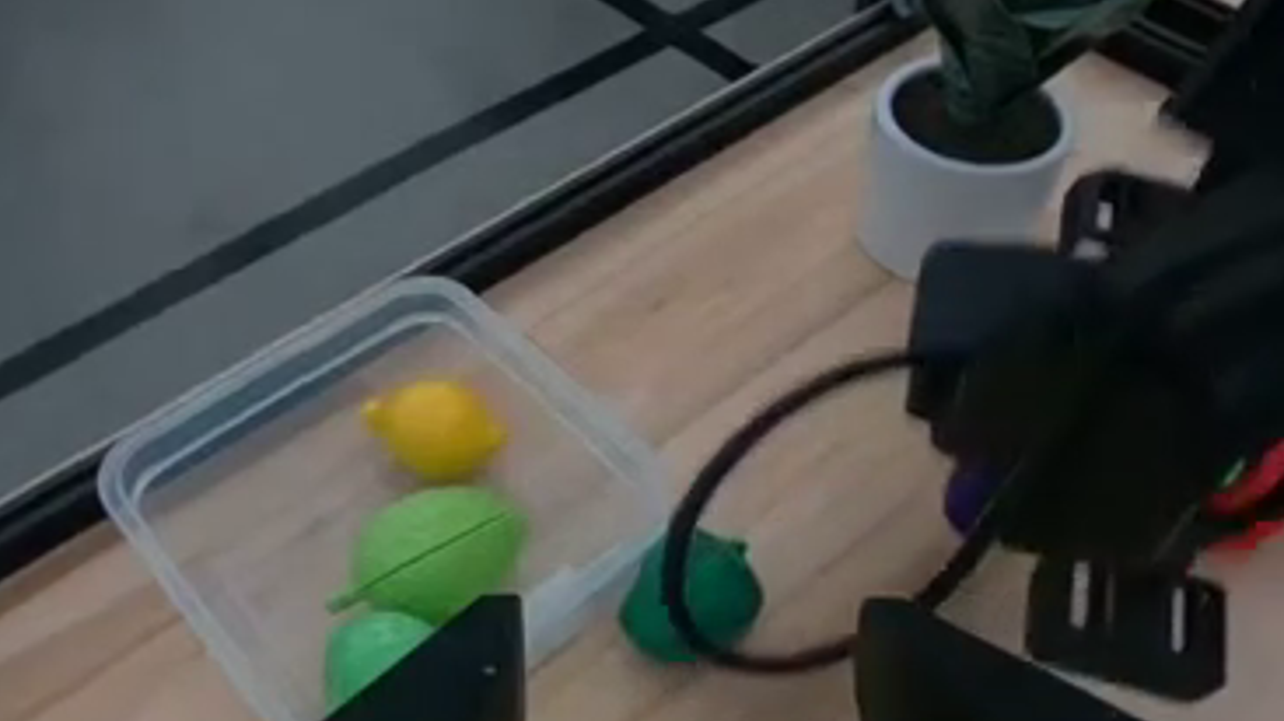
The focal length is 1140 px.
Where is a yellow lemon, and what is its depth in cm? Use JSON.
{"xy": [432, 418], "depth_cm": 48.1}
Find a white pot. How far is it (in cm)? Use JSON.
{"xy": [939, 201], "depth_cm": 54.1}
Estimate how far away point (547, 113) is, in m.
2.104
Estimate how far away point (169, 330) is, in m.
1.758
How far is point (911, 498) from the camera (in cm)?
50.1
